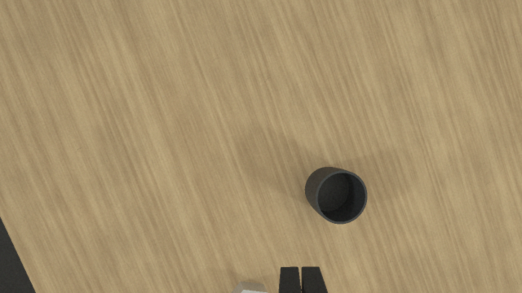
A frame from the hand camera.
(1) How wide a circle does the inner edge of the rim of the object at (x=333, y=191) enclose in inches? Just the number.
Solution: 1.7
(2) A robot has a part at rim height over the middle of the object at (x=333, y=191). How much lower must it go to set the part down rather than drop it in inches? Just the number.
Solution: 1.4
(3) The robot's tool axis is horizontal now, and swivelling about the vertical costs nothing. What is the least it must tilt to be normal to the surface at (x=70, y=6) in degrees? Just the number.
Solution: 90
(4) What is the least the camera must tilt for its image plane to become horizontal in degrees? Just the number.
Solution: 11
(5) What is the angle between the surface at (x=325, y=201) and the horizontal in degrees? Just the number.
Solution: 0
